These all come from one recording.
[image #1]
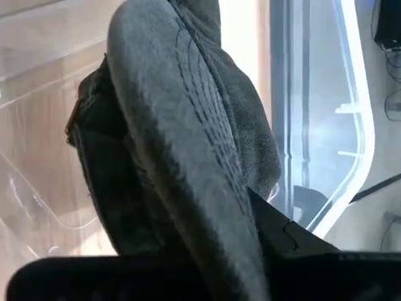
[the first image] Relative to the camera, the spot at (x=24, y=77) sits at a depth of 0.194 meters.
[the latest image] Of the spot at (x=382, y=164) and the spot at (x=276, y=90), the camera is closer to the spot at (x=276, y=90).
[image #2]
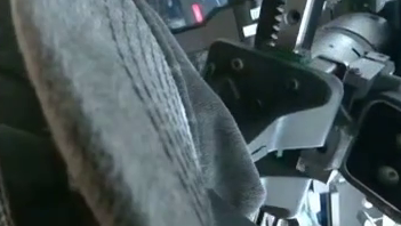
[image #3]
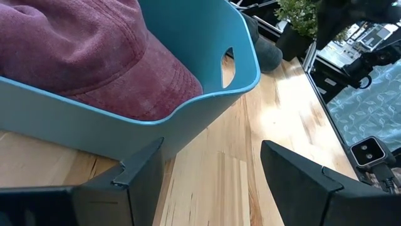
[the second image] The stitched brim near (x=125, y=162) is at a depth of 0.057 meters.
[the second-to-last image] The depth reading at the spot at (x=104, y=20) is 0.075 meters.
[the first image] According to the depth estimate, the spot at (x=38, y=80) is 0.200 meters from the camera.
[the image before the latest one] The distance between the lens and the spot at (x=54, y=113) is 0.056 meters.
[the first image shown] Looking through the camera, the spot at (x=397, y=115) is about 2.719 meters away.
